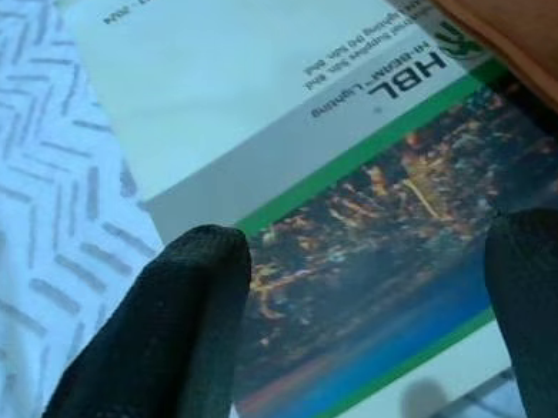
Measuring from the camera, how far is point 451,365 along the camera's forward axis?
7.40 inches

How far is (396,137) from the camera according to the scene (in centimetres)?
22.3

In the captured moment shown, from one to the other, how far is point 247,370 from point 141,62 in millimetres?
165

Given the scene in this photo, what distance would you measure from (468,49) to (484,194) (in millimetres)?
63

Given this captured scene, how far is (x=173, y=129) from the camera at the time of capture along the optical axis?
26.9cm

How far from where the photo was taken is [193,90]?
273 mm

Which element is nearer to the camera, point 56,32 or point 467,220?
point 467,220

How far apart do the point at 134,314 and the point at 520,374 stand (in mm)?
62

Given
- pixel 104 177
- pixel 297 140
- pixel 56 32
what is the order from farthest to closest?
pixel 56 32 → pixel 104 177 → pixel 297 140

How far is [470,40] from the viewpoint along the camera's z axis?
22.5 centimetres

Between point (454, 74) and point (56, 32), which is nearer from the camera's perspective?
point (454, 74)

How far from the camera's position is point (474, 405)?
0.631 ft

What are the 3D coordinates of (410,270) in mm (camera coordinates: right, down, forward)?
(47, 22, 203)

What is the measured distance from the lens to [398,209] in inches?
8.37

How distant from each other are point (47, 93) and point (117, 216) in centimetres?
9.9

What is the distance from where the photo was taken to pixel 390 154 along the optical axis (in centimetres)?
22.2

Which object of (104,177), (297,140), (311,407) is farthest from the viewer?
(104,177)

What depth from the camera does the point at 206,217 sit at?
24.5 centimetres

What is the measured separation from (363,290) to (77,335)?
0.130 m

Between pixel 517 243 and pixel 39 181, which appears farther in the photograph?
pixel 39 181

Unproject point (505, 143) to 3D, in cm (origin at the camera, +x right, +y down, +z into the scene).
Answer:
(8.3, -2.4, 20.6)

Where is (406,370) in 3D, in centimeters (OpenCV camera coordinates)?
(4.3, 5.4, 19.3)
